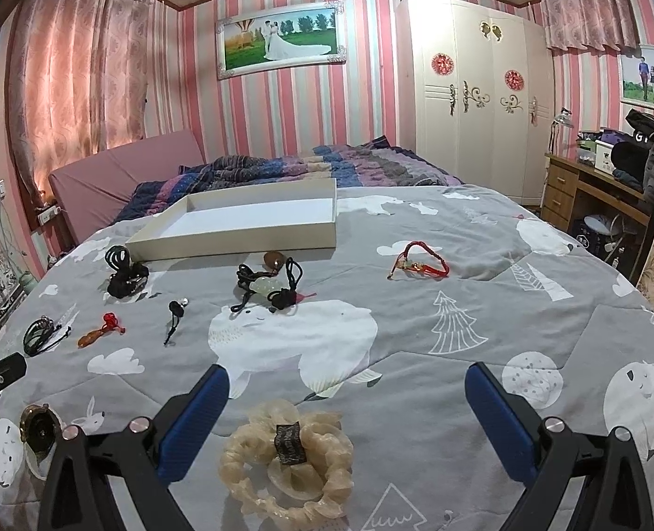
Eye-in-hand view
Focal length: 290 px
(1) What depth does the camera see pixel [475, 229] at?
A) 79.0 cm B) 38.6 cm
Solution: B) 38.6 cm
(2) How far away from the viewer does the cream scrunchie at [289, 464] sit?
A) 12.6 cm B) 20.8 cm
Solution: A) 12.6 cm
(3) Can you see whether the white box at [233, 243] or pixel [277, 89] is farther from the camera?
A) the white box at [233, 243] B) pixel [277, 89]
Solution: B) pixel [277, 89]
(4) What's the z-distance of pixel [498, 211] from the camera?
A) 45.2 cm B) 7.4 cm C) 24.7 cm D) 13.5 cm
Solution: A) 45.2 cm
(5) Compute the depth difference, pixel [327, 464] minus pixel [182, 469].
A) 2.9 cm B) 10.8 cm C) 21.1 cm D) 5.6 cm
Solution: D) 5.6 cm
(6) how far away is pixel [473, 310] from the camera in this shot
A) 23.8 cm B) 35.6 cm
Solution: A) 23.8 cm
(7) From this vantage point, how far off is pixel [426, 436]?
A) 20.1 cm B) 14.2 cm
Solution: B) 14.2 cm
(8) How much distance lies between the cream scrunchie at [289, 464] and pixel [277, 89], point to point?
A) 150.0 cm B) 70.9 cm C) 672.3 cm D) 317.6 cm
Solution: D) 317.6 cm
